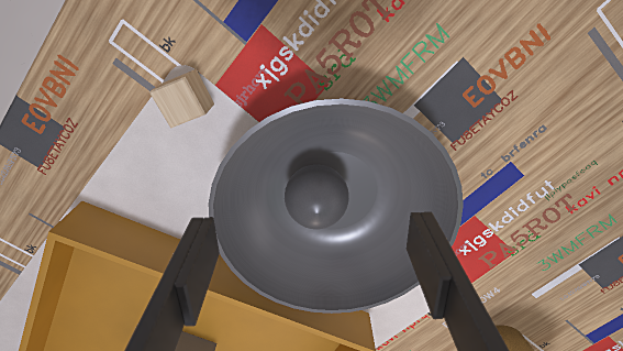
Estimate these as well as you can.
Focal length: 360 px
Prompt: distance from camera to the block at pixel <182, 98>? In millimeters, please.
Response: 214 millimetres.

Prompt: depth from camera for the spot at <290, 154>
In millimeters, please.
Response: 251 millimetres.

Prompt: I need to know which of the spot at <42, 313> and the ball at pixel <316, 196> is farther from the camera.
Response: The spot at <42, 313>.

Prompt: How distant is the block at pixel <182, 98> from the ball at pixel <316, 196>? In millimeters, please.
Response: 97 millimetres.

Prompt: how far away is the spot at <15, 47> from the camera in this shot
In millimeters, please.
Response: 835 millimetres.

Prompt: Quick one: depth of the bowl at pixel <373, 222>? In millimeters, please.
Response: 277 millimetres.

